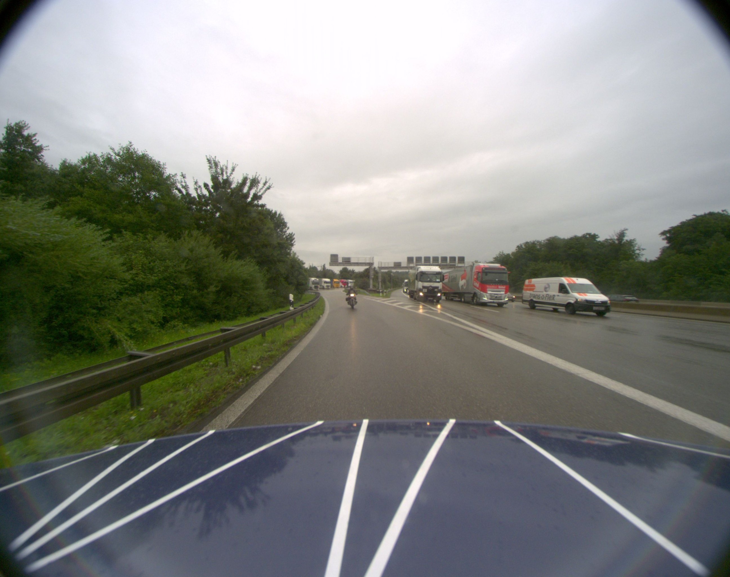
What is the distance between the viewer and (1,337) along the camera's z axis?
531 cm

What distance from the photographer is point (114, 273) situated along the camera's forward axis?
7.40 m

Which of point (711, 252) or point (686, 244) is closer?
point (711, 252)

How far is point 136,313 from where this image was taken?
7600 mm

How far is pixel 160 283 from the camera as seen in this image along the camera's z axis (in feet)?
34.8

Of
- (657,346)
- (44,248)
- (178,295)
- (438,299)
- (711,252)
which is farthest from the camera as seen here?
(711,252)

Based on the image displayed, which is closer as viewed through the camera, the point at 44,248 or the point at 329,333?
the point at 44,248

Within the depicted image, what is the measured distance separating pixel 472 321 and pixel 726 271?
83565 mm

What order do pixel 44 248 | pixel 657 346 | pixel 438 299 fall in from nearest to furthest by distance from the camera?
pixel 44 248 < pixel 657 346 < pixel 438 299

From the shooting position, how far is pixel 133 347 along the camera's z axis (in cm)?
729

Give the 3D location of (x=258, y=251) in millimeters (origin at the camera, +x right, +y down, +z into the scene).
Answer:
(-9994, -3672, 23729)

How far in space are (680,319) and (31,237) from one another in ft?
95.6

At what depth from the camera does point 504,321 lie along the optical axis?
12.2 meters

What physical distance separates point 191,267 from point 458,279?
25854 millimetres

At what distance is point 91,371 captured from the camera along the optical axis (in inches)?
227

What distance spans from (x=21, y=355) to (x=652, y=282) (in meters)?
112

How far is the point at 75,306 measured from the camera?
7.01m

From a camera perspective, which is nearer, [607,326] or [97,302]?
[97,302]

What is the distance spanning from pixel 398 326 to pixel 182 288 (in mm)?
9614

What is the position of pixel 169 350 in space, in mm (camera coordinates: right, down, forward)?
(-5537, 1658, 7192)

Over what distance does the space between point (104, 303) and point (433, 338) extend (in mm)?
9930

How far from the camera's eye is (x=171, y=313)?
10618 mm

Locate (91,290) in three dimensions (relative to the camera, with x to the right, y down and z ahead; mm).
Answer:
(-7601, -39, 7090)
